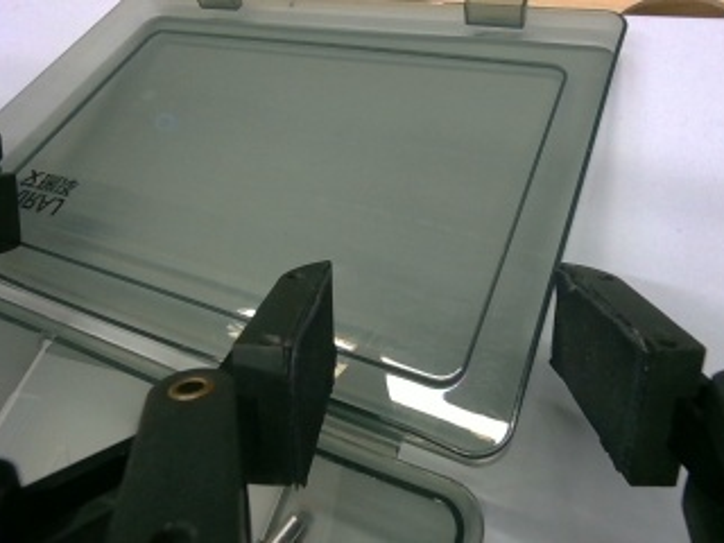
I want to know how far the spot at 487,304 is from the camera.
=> 11.3 cm
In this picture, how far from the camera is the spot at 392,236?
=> 13.8 cm
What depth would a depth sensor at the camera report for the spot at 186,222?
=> 15.8 cm
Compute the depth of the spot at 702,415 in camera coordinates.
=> 6.2 cm
